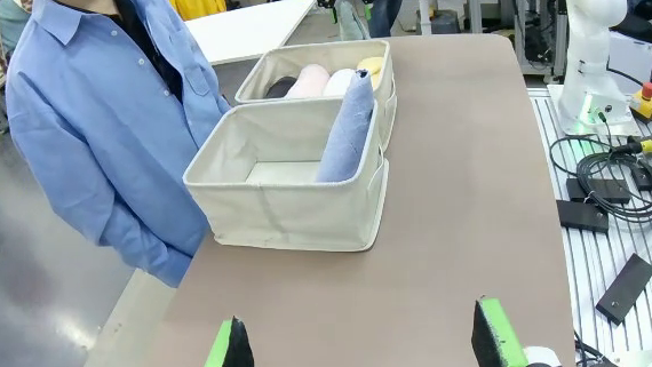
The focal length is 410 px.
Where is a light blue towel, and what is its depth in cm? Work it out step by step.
Pixel: (347, 138)
Edges: (334, 124), (366, 134)
Size in the image = √((366 − 334)² + (134 − 124)²) = 34 px
True size ≈ 5.4 cm
Depth = focal length × true size ÷ size in the image = 410 × 5.4 ÷ 34 = 65.1 cm
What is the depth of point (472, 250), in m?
0.580
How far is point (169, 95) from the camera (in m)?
0.665
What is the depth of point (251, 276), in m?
0.639
